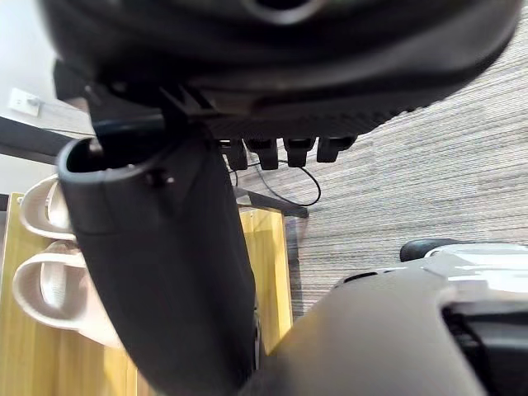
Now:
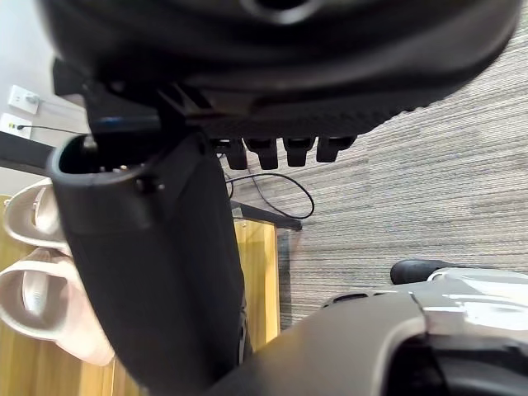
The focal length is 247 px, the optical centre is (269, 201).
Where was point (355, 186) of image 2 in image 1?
[360, 169]
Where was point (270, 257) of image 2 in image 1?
[278, 245]
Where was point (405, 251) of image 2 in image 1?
[414, 231]
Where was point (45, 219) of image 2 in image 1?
[58, 213]
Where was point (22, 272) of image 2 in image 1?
[40, 265]
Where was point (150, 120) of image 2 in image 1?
on the gripper
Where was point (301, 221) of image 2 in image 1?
[307, 208]
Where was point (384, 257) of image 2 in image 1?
[393, 239]
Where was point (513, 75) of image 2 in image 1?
[517, 47]
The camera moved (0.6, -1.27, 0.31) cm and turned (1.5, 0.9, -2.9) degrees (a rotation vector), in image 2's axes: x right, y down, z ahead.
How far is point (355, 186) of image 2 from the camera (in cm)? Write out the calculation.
In image 1: (360, 169)
Lens distortion: small
Corrected for the turn = (360, 169) rotated by (-1.5, -0.9, 2.9) degrees = (357, 180)
Parallax in y = 180 − 186 = -6 px, too small to triangulate
Estimated depth ≈ 59.8 cm
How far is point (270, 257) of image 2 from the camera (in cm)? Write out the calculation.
In image 1: (278, 245)
Lens distortion: small
Corrected for the turn = (278, 245) rotated by (-1.5, -0.9, 2.9) degrees = (272, 252)
Parallax in y = 252 − 257 = -5 px, too small to triangulate
Estimated depth ≈ 58.0 cm
